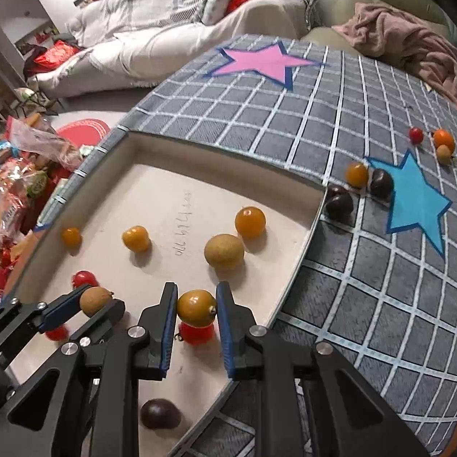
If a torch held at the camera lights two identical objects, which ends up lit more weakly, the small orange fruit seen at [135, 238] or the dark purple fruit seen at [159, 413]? the small orange fruit
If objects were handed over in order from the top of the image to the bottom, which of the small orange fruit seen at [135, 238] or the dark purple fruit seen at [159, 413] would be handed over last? the dark purple fruit
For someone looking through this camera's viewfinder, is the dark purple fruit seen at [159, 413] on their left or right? left
